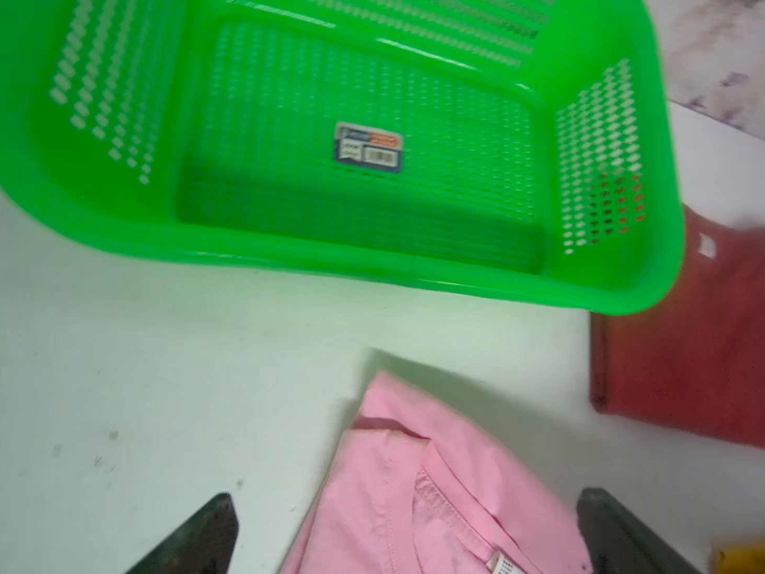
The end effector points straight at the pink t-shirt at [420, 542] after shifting 0.005 meters to the right and 0.146 meters down.
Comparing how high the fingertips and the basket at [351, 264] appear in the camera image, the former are lower.
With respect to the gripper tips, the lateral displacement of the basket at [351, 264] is 0.030 meters to the left.
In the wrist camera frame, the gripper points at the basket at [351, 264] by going up.
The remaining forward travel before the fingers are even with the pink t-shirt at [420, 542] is 0.079 meters.
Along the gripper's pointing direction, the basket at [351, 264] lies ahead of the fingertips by 0.100 meters.
